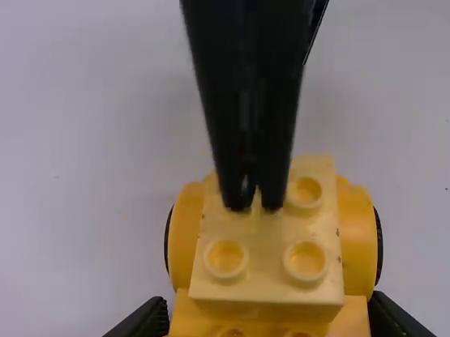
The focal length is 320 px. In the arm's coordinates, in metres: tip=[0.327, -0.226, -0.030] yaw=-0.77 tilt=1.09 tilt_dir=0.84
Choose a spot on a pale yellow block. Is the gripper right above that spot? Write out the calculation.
Pale yellow block: pixel (266, 271)
Spot straight below the gripper: (265, 312)
Offset right in the image ≈ 0.004 m
Offset up in the image ≈ -0.001 m
Image right, in the arm's axes = (cos(yaw), sin(yaw)) = (cos(-0.77), sin(-0.77)) = (0.718, -0.696)
Image up, in the arm's axes = (-sin(yaw), cos(yaw)) = (0.696, 0.718)
Move = offset right × image right + offset up × image up = 0.004 × (0.718, -0.696) + (-0.001) × (0.696, 0.718) = (0.002, -0.004) m
New position = tip + move = (0.327, -0.226) + (0.002, -0.004) = (0.329, -0.230) m
Distance to move = √(0.002² + (-0.004)²) = 0.004 m
Lined up (within 0.02 m)? 0.004 < 0.02, so yes
